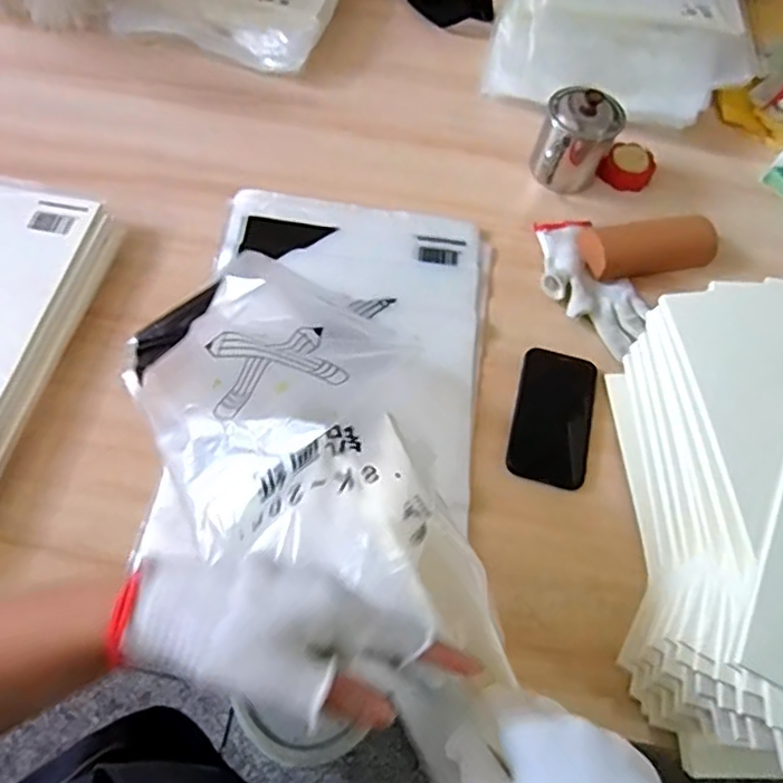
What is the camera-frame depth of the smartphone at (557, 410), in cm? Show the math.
Edge pixels: (565, 354), (542, 485)
Real size across the line of sight: about 13.4 cm
Size in the image = sqrt((565 - 542)^2 + (485 - 354)^2) = 133 px
Focal length: about 670 px
Depth = focal length * real size / size in the image = 670 * 13.4 / 133 = 67.5 cm
